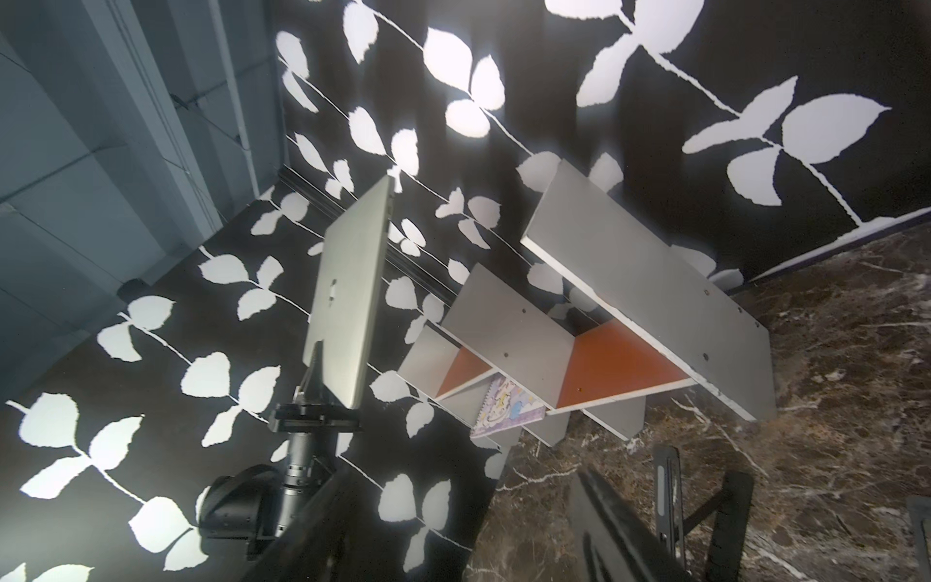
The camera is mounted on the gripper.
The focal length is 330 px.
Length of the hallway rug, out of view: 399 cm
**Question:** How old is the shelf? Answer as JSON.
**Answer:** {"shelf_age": "can't tell from the photo"}

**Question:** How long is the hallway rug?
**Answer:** 399 cm

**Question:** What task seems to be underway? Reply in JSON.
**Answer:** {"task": "possibly placing or retrieving a book at a shelf"}

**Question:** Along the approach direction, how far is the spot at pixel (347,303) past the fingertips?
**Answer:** roughly 23.9 cm

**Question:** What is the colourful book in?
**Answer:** The colourful book is in a compartment of the grey and orange shelf.

